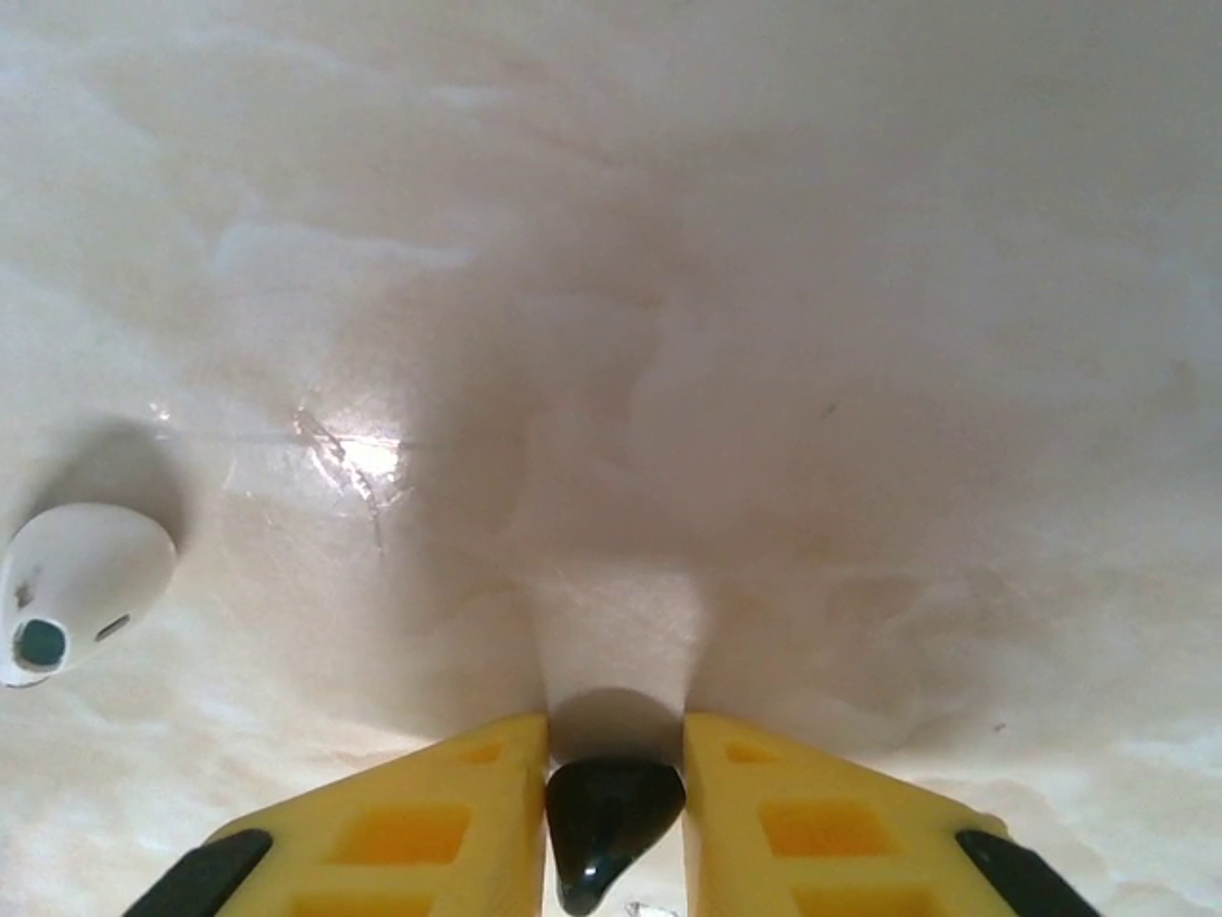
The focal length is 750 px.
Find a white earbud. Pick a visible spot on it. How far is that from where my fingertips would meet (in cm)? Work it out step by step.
Where the fingertips would meet: at (616, 750), depth ≈ 9.3 cm
White earbud: at (77, 583), depth ≈ 6.5 cm
Forward = object depth - fingertip depth = 6.5 - 9.3 = -2.8 cm
Right of the fingertips ≈ -4.7 cm
Down from the fingertips ≈ -2.5 cm
Distance = √(forward² + right² + down²) = √((-2.8)² + (-4.7)² + (-2.5)²) = 6.0 cm
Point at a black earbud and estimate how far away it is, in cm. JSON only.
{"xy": [611, 812], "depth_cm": 8.9}
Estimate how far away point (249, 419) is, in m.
0.071
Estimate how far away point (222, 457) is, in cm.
7.3
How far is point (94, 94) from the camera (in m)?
0.057
